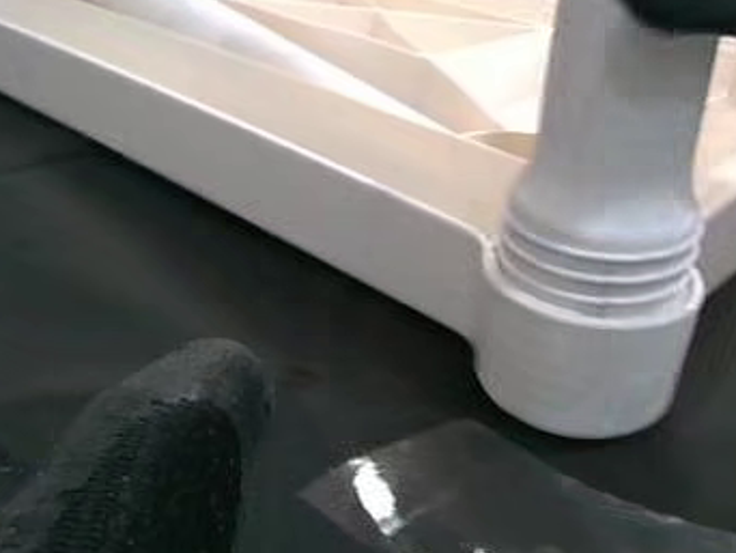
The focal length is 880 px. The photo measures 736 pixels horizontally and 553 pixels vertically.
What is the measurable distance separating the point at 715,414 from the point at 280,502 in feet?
0.391

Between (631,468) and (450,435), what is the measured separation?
4.7cm

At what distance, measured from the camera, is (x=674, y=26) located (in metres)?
0.161

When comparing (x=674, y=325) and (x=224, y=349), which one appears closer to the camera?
(x=224, y=349)

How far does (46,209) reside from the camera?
0.333m

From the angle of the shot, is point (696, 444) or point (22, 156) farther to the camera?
point (22, 156)

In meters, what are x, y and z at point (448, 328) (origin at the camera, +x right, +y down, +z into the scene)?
(0.025, 0.016, 0.268)

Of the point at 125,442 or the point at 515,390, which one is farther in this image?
the point at 515,390

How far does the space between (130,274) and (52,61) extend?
0.428ft

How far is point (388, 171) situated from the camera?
277mm

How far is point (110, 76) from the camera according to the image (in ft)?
1.130

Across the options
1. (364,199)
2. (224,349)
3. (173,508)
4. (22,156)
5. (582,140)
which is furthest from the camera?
(22,156)

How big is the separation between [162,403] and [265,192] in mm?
216

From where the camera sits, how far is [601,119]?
0.612ft

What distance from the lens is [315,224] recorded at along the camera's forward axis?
28.2 cm

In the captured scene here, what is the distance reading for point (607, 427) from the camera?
22.1 centimetres

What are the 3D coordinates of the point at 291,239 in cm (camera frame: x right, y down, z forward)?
(-2.4, -1.2, 29.6)

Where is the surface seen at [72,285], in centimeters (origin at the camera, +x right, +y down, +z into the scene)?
(-9.2, 0.3, 28.9)

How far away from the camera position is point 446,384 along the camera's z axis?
0.803 ft

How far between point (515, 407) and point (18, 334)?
144 millimetres

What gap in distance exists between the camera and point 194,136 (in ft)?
1.038

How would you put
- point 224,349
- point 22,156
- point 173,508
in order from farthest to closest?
point 22,156
point 224,349
point 173,508

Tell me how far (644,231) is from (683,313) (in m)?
0.027
